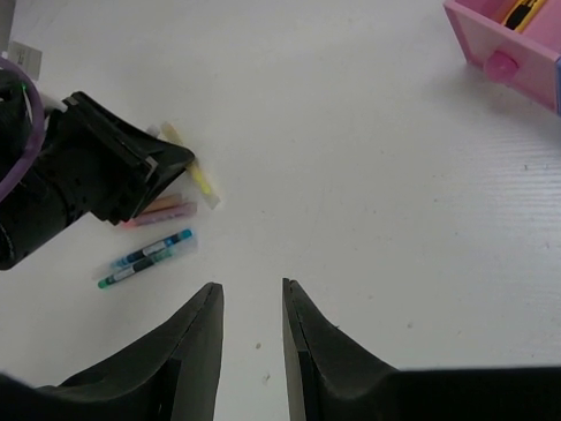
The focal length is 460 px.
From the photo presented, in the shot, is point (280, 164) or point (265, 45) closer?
point (280, 164)

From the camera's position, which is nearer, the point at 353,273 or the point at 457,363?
the point at 457,363

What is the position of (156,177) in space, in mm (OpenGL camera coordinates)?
(-101, 27, -369)

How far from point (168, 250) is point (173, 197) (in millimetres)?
53

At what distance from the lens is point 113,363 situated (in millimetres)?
81

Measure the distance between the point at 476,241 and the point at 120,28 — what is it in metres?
0.487

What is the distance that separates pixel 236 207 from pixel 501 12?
0.252 metres

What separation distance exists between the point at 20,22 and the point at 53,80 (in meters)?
0.174

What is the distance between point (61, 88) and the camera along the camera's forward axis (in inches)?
24.13

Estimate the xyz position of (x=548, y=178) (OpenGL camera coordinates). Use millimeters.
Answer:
(170, 20, -292)

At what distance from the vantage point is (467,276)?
305 mm

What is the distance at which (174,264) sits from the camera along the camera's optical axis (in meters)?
0.444

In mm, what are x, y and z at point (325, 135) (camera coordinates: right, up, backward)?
(37, 62, -384)

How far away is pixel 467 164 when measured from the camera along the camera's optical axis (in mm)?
320

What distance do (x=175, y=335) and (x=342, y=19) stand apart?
0.364m

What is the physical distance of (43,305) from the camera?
0.545 metres

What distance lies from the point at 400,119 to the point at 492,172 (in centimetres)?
8.0

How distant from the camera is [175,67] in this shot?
0.498 metres

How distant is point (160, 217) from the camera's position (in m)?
0.457

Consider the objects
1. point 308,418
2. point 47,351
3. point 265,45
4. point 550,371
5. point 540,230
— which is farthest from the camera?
point 47,351

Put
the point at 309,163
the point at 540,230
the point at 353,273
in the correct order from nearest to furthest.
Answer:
the point at 540,230, the point at 353,273, the point at 309,163

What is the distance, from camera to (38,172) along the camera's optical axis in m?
0.301
